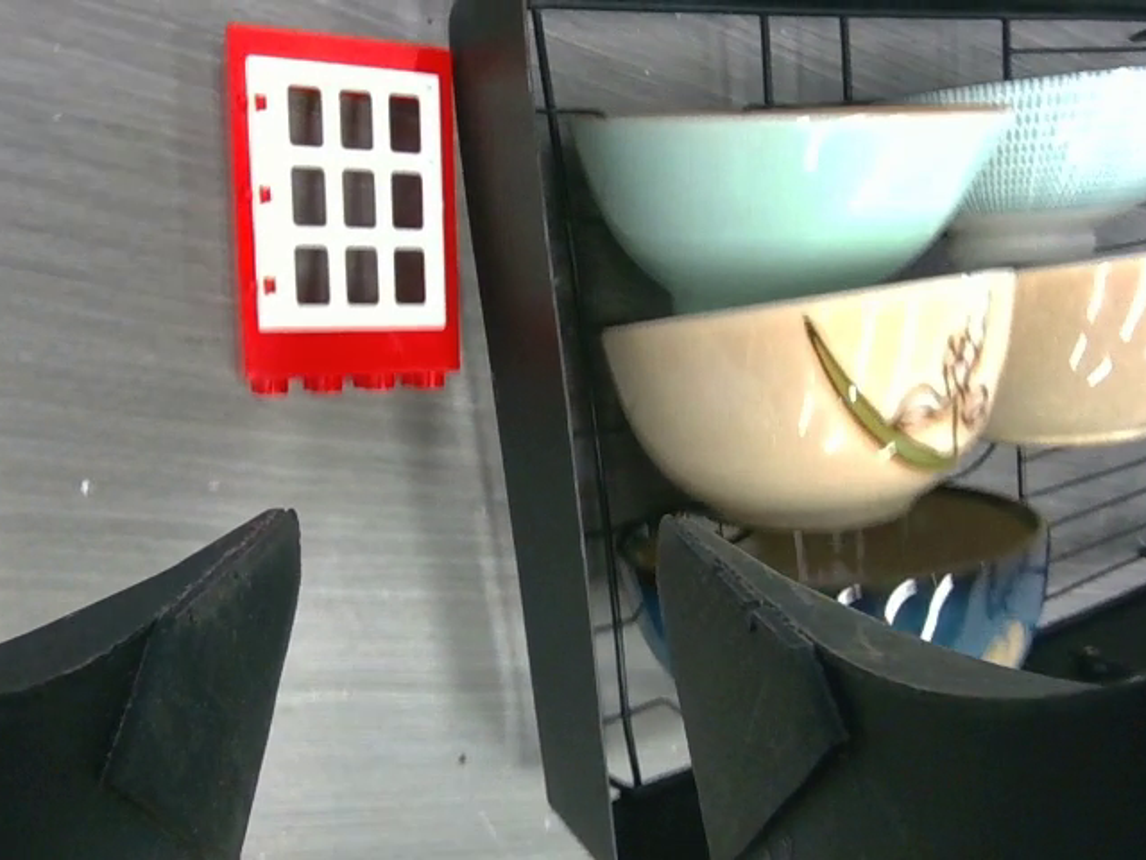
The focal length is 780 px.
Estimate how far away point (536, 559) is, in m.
0.246
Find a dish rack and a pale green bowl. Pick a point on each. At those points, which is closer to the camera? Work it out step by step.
Dish rack: pixel (554, 389), depth ≈ 21.3 cm
Pale green bowl: pixel (765, 205), depth ≈ 18.9 cm
Depths: 18.9 < 21.3
Answer: pale green bowl
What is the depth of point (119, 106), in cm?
22.3
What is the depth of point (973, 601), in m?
0.192
